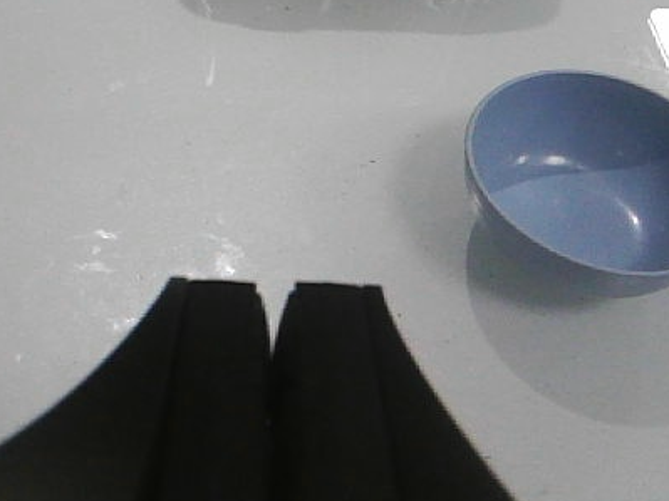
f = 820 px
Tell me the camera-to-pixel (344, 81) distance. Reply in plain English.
Looks like 52.1 cm.
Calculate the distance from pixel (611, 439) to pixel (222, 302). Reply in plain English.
Roughly 32.9 cm.
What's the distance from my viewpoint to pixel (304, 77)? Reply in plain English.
I'd say 51.9 cm.
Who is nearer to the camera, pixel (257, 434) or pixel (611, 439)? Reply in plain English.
Pixel (257, 434) sits closer.
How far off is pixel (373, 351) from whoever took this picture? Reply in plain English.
Around 10.2 cm.
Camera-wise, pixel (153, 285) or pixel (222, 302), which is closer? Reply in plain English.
Looks like pixel (222, 302).
